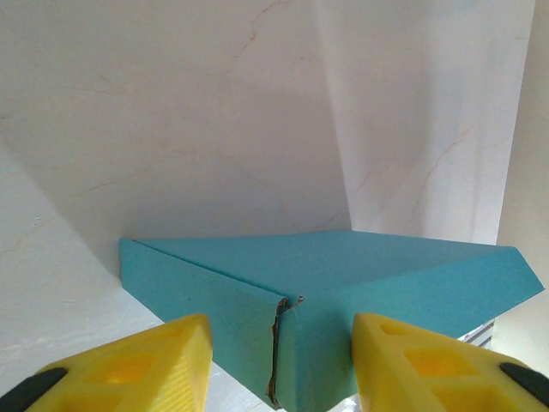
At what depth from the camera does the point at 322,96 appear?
260 millimetres

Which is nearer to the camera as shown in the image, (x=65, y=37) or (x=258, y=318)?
(x=258, y=318)

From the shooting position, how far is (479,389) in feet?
0.187

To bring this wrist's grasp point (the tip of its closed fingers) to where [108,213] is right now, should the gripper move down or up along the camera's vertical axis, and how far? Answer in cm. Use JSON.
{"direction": "up", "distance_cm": 3.1}

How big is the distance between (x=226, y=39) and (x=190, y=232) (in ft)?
0.388

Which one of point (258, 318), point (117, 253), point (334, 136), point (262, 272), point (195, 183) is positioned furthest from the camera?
point (334, 136)

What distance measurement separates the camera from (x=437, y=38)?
359 mm

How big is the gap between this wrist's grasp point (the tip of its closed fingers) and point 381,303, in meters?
0.038

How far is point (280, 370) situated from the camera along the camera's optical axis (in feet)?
0.291

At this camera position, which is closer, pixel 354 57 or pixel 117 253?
pixel 117 253

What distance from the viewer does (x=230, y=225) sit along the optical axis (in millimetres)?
223

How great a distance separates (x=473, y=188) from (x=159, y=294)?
0.478 metres

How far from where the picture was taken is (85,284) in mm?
172

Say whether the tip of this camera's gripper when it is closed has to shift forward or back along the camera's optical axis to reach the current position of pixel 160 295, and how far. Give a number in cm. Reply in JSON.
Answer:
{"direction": "forward", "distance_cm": 5.2}

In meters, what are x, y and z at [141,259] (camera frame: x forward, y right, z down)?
(0.161, -0.064, 0.026)

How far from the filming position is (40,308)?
16.1 centimetres

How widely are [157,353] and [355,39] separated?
0.919 feet

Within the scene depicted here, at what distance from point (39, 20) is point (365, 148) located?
0.246 meters

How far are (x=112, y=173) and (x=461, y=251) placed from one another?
0.194m

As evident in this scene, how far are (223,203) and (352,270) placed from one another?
112mm

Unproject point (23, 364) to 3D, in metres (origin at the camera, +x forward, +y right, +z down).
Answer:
(0.159, -0.120, 0.076)

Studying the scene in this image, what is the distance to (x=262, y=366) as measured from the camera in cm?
9.3

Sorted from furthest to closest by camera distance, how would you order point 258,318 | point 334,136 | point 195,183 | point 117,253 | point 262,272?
point 334,136 → point 195,183 → point 117,253 → point 262,272 → point 258,318

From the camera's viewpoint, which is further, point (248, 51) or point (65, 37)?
point (248, 51)

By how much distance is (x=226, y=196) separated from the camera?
219 mm

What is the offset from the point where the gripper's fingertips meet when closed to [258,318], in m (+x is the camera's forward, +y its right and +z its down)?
(0.001, -0.006, -0.003)

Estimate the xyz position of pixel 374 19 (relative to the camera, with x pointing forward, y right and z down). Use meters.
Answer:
(0.288, 0.085, -0.160)
